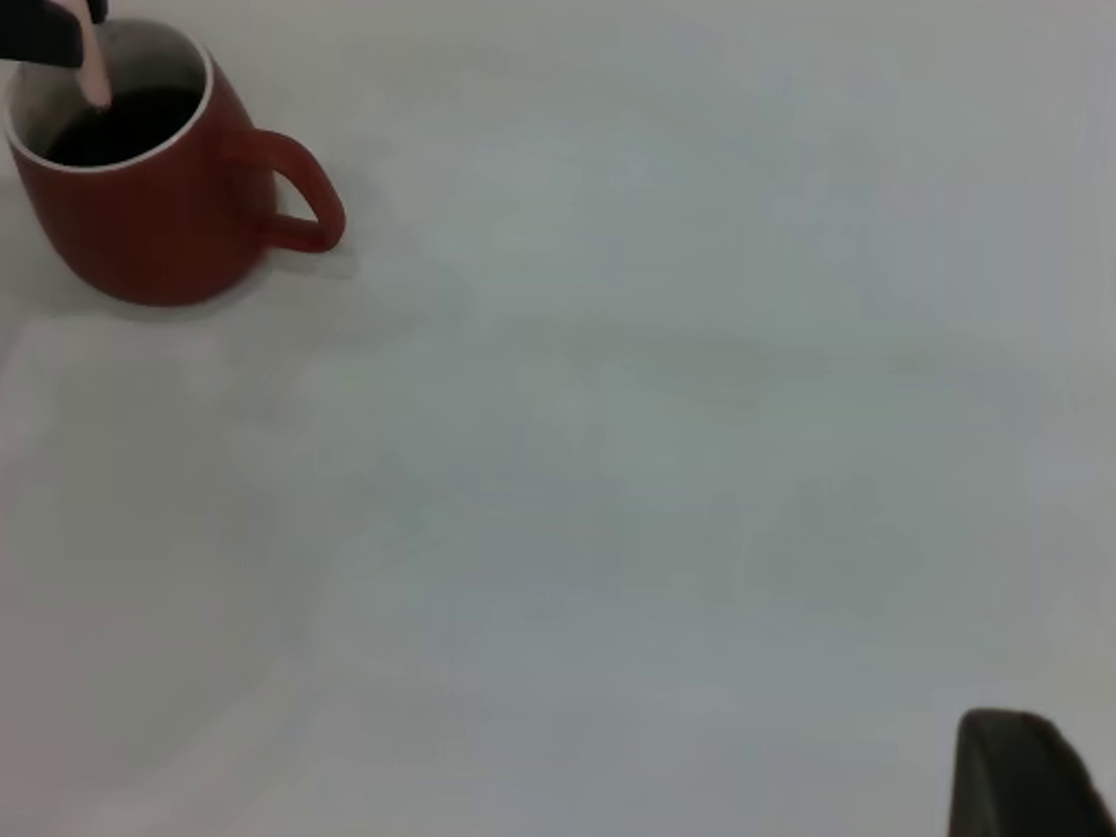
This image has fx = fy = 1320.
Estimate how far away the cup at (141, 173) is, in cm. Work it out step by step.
Real size ≈ 9.5 cm
Endpoints: (41, 223), (250, 119)
Apparent size = √((250 - 41)² + (223 - 119)²) = 233 px
Depth = focal length · real size / apparent size = 1320 · 9.5 / 233 = 53.8 cm
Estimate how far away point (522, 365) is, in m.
0.56
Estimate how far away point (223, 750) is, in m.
0.48
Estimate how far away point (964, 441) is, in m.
0.55
